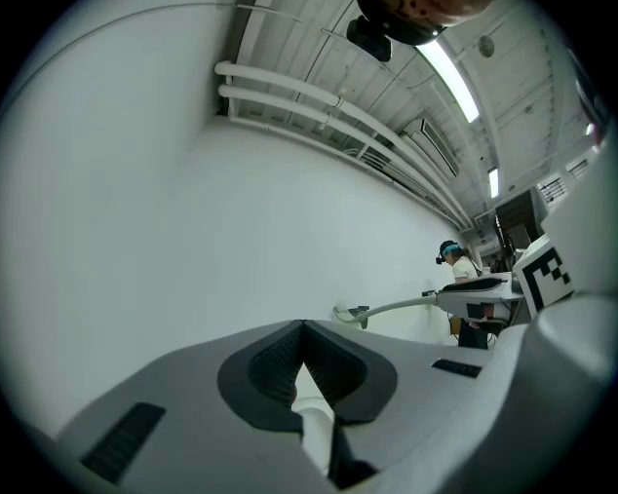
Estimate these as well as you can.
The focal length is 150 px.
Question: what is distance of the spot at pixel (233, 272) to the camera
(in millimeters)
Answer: Roughly 642 mm.

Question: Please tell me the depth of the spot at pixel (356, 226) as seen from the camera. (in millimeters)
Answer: I'd say 1098 mm.

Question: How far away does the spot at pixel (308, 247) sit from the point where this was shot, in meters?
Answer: Looks like 0.857 m.

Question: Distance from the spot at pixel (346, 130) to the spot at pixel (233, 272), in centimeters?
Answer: Roughly 137.7 cm in a straight line.

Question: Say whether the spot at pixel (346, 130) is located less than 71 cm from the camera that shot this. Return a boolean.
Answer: false

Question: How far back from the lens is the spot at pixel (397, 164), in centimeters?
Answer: That's 140.5 cm.

